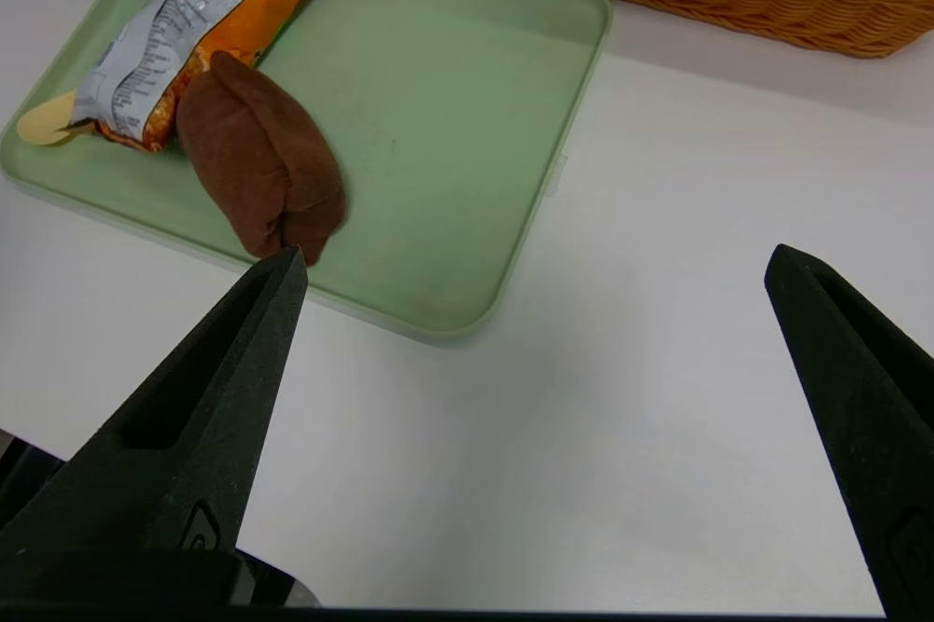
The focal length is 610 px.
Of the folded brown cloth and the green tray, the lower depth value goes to the folded brown cloth.
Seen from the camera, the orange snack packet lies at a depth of 37.9 centimeters.
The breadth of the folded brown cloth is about 7.4 centimeters.
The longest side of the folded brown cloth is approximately 12.6 centimeters.
